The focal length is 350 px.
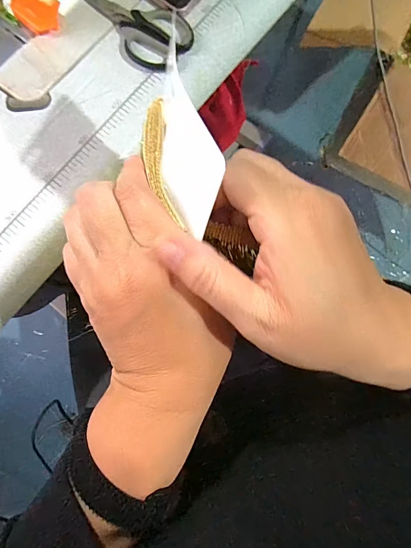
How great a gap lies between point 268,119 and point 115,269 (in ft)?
4.20

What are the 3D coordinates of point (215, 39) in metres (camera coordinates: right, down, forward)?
(0.010, -0.252, 0.384)

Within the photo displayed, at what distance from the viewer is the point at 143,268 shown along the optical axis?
6.60 inches

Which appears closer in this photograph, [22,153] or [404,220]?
[22,153]

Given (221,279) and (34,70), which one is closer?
(221,279)

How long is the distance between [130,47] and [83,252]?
29.0cm

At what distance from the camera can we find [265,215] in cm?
15.9

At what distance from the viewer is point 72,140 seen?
0.34 m

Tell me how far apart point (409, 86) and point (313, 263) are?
828 mm

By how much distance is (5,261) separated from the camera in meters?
0.32

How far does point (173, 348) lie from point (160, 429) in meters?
0.05

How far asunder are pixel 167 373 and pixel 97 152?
249 millimetres

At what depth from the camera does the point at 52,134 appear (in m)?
0.34

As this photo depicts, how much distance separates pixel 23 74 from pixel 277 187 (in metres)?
0.33

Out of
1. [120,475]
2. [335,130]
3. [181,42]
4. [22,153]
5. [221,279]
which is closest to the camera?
[221,279]

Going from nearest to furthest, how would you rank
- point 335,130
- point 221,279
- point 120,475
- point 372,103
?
point 221,279 → point 120,475 → point 372,103 → point 335,130

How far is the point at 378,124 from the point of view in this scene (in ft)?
2.71

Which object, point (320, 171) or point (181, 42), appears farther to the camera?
point (320, 171)

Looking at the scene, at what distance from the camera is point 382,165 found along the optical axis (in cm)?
87.8

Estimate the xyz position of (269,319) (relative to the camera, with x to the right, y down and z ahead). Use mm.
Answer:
(28, 20, 157)

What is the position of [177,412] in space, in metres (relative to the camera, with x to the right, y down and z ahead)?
(-0.015, 0.077, 0.193)

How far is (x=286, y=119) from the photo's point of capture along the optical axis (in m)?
1.26

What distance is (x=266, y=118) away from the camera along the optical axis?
129.5 cm
